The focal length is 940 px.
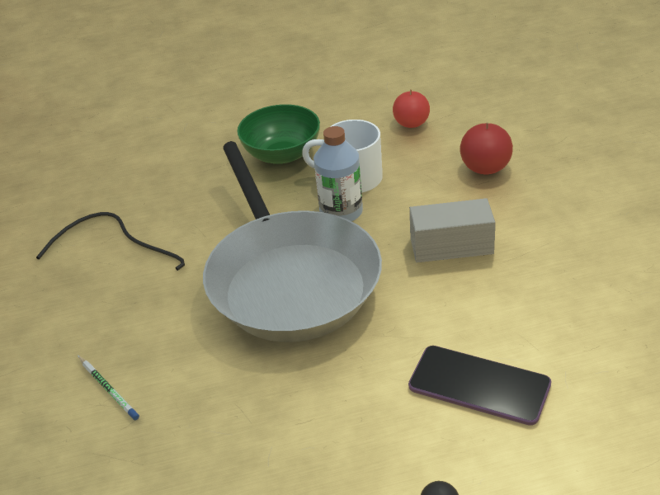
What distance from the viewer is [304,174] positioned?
1.484 m

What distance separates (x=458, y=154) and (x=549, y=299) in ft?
1.155

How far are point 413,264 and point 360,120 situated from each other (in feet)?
0.890

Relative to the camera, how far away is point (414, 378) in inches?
44.56

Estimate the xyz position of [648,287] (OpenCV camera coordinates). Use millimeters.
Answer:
(418, 53, 1229)

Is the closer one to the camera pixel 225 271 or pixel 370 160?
pixel 225 271

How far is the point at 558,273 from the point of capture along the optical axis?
126.3 cm

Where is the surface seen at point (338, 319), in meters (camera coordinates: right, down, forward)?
(0.011, 0.091, 1.175)

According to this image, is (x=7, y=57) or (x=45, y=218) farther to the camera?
(x=7, y=57)

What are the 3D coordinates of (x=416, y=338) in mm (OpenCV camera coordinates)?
(110, 116, 1193)

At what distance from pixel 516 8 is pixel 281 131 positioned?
0.603m

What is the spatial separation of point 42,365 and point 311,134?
57.8 centimetres

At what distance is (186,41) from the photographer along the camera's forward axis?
6.098 feet

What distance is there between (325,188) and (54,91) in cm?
67.9

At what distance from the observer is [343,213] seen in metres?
1.370

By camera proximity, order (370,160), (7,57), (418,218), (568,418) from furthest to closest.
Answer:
(7,57)
(370,160)
(418,218)
(568,418)

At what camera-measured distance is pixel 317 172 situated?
134.2 centimetres

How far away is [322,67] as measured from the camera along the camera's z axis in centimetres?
173.8

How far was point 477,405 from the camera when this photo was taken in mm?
1092

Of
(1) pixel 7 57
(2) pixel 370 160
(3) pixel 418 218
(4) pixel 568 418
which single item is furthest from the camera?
(1) pixel 7 57

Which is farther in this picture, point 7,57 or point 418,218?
point 7,57

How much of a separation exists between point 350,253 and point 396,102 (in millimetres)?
342

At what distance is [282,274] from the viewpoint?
1301 millimetres
